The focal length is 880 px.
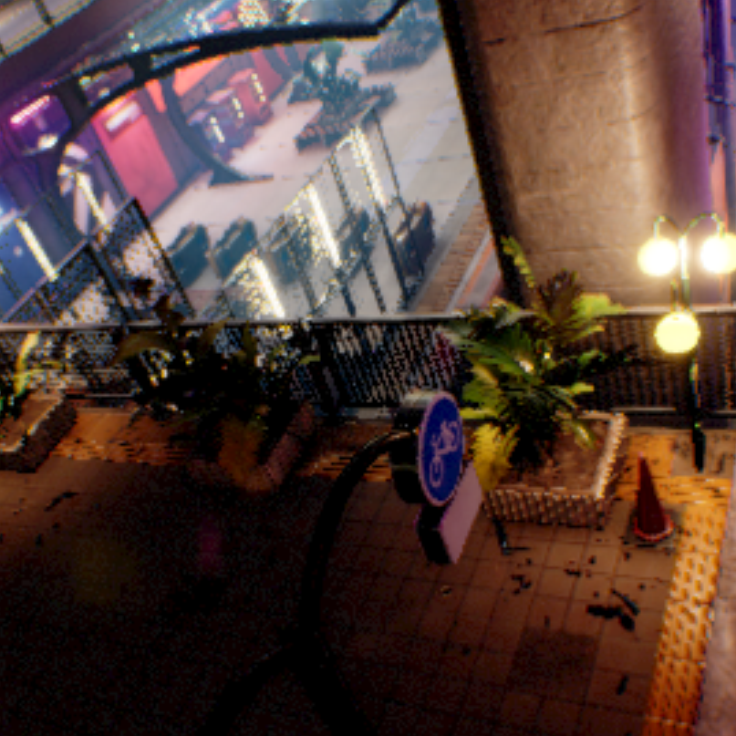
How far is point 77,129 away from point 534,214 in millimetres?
20455

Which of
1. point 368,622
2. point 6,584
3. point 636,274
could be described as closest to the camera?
point 368,622

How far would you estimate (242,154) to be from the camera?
119 feet

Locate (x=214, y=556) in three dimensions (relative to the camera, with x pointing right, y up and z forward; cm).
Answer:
(-153, -189, 849)

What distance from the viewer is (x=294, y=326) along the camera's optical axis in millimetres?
8947

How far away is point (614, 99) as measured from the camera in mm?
7229

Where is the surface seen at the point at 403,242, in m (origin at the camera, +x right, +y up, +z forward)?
(0.90, 3.23, 23.51)

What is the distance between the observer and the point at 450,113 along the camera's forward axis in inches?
1291

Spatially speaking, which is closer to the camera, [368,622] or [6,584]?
[368,622]

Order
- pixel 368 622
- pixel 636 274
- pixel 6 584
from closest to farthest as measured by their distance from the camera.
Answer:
pixel 368 622, pixel 636 274, pixel 6 584

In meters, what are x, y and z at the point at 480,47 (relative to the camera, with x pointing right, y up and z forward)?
(0.90, 2.57, 7.37)

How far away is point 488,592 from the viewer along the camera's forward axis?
7.18 metres

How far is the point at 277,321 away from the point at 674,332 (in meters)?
4.30

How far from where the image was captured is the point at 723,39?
1469 centimetres

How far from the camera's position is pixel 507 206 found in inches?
324

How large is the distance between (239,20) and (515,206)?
33.3 meters

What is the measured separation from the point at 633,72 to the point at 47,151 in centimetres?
2265

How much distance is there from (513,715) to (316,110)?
34226 mm

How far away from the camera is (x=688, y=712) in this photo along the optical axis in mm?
5851

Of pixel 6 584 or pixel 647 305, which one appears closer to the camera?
pixel 647 305

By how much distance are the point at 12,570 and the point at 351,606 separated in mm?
4129

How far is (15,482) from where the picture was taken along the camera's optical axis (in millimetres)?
10612
